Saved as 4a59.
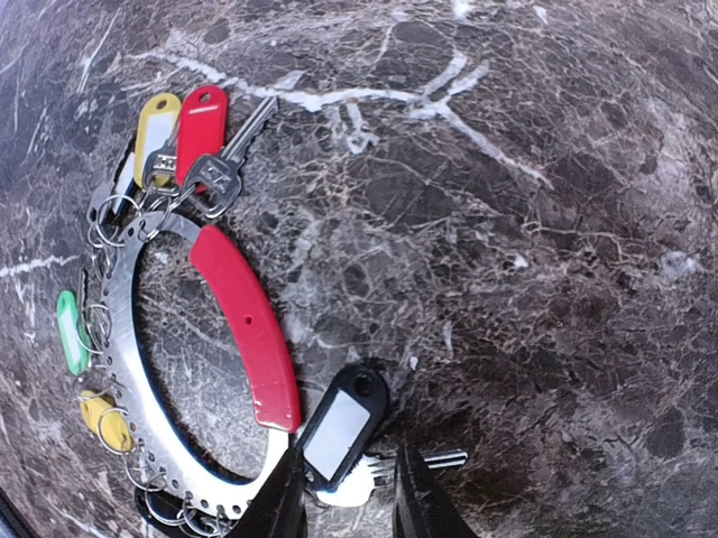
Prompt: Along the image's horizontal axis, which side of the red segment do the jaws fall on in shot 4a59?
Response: Right

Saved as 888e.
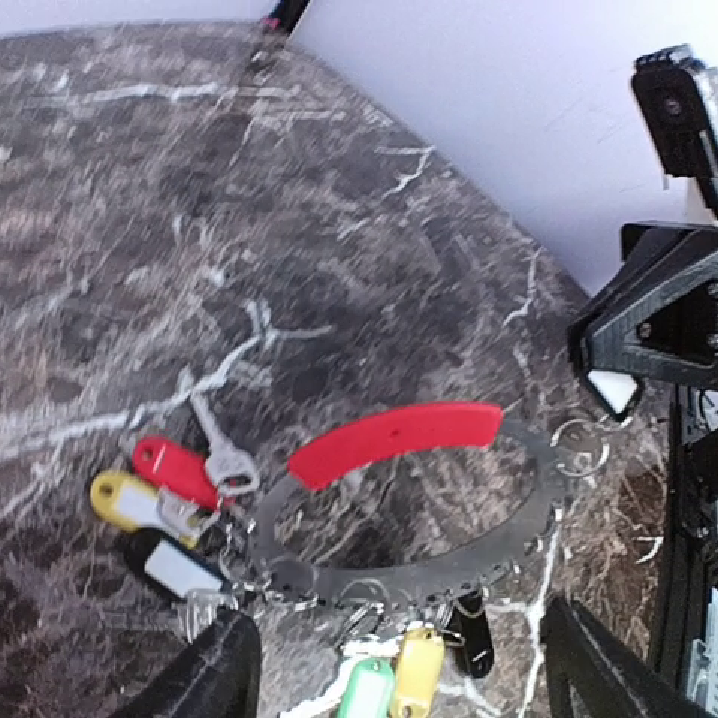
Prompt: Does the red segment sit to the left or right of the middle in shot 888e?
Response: Left

